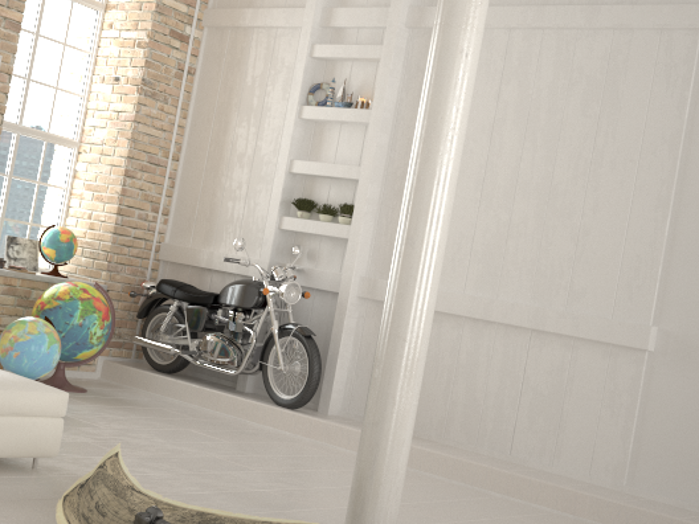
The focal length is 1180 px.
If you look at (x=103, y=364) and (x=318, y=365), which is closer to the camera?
(x=318, y=365)

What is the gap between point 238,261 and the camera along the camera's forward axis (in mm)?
9520

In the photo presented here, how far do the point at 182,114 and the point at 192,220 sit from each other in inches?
39.6

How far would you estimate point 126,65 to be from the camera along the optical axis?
10.6 m

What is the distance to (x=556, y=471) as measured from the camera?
8.58 m

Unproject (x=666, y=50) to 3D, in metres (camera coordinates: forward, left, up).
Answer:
(8.55, -2.20, 1.48)

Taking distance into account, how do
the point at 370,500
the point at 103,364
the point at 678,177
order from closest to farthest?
the point at 370,500 < the point at 678,177 < the point at 103,364

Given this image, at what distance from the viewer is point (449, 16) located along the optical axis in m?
5.60

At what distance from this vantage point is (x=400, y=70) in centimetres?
973

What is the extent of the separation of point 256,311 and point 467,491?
2.74 m

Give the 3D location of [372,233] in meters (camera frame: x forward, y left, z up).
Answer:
(9.71, -0.18, 0.23)

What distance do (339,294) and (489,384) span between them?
143 cm

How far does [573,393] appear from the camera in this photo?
28.3 ft

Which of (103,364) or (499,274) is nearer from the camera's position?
(499,274)

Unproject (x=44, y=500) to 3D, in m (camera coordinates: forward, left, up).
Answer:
(5.25, 1.38, -1.08)

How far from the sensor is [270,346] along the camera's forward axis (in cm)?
960

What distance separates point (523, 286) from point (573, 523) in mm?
1918

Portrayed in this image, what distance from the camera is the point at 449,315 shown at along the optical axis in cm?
923

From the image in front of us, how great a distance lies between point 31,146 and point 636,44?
5.18 metres

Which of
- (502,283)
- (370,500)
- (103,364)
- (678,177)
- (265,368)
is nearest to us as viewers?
(370,500)

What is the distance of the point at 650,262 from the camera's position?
843cm

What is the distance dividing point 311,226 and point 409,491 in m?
2.94

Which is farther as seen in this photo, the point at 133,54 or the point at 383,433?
the point at 133,54
